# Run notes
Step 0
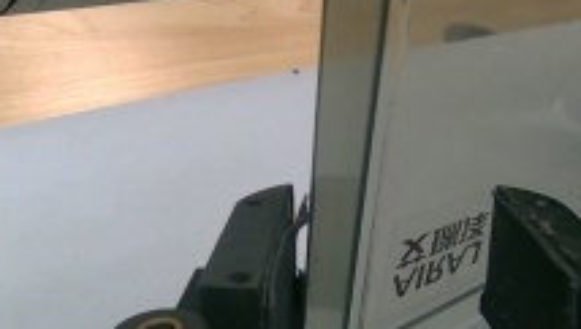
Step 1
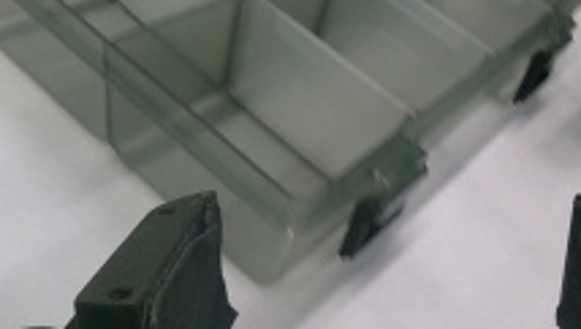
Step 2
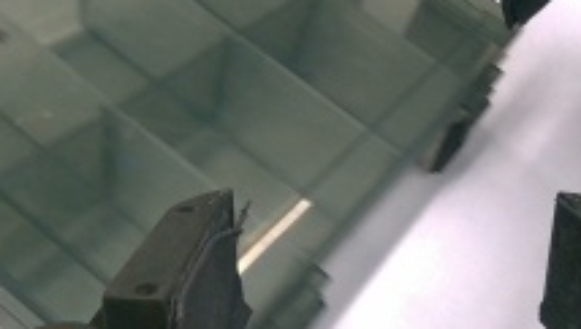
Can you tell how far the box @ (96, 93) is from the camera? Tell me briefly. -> That's 158 mm.
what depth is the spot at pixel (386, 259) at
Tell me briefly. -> 199 mm from the camera.
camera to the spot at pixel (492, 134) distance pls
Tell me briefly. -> I'd say 255 mm.
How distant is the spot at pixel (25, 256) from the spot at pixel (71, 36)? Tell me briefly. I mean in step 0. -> Best guess: 150 mm.
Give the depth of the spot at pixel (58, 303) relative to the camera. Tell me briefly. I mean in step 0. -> 169 mm, roughly.
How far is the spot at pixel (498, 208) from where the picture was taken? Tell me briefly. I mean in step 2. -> That's 227 mm.
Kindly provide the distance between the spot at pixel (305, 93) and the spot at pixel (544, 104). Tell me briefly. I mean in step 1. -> roughly 126 mm
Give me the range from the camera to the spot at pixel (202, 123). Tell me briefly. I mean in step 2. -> 202 mm or so.
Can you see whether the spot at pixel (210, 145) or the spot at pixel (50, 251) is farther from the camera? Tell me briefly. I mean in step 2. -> The spot at pixel (210, 145) is more distant.
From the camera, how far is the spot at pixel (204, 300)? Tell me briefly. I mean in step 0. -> 76 mm or so.
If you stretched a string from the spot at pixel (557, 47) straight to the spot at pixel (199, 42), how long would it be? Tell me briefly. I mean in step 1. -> Straight line: 138 mm.
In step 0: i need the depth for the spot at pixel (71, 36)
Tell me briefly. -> Around 298 mm.
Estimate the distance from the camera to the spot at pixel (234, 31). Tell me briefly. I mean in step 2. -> Maybe 188 mm.
